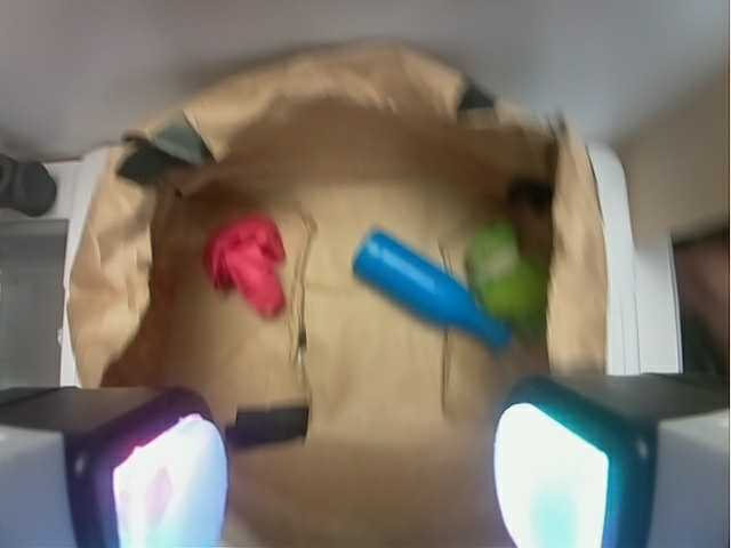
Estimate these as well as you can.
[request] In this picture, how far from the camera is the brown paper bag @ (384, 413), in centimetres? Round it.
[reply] 26 centimetres
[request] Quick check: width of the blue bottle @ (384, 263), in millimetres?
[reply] 34 millimetres
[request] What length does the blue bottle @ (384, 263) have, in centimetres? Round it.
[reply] 12 centimetres
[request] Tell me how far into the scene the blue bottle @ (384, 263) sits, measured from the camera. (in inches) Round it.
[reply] 10 inches
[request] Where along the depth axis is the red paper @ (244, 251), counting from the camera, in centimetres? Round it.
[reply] 23 centimetres
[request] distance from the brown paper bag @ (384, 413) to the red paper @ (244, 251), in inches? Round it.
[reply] 6 inches
